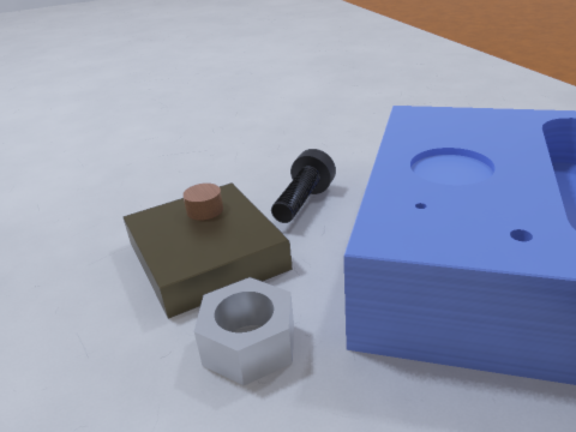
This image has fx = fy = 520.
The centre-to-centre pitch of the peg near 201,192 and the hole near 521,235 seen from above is 13.7 centimeters.
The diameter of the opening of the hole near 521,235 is 0.7 centimeters.
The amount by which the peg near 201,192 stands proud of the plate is 1.0 centimeters.
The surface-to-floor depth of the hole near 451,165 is 0.3 centimeters.
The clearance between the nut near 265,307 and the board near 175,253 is 1.5 centimeters.
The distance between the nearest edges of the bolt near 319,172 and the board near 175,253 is 0.6 centimeters.
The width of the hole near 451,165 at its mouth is 3.3 centimeters.
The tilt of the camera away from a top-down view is 58 degrees.
